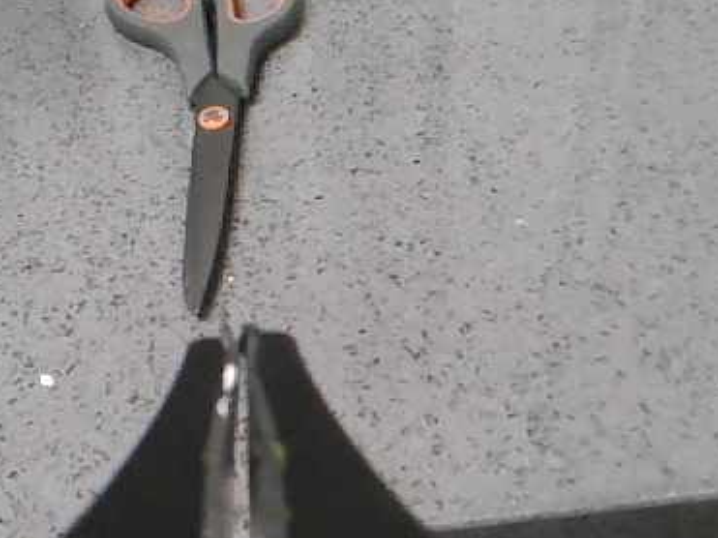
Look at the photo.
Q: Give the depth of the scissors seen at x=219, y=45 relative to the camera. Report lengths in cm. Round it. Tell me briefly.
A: 36 centimeters.
